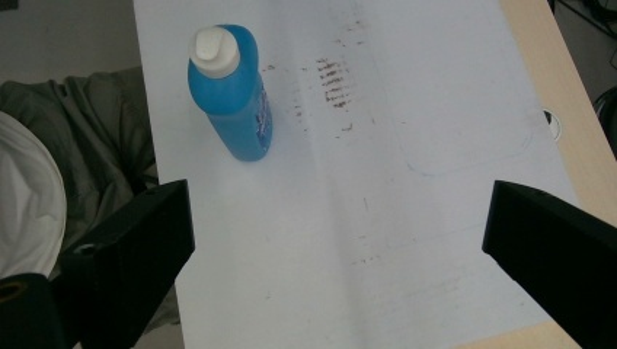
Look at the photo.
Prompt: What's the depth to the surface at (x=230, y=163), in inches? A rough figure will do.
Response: about 15 inches

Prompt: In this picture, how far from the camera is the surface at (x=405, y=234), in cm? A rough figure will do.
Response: about 38 centimeters

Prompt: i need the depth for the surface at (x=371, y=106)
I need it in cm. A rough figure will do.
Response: about 41 centimeters

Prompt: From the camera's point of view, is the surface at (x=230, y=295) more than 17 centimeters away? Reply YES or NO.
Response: YES

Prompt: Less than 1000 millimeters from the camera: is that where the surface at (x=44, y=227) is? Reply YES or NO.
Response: YES

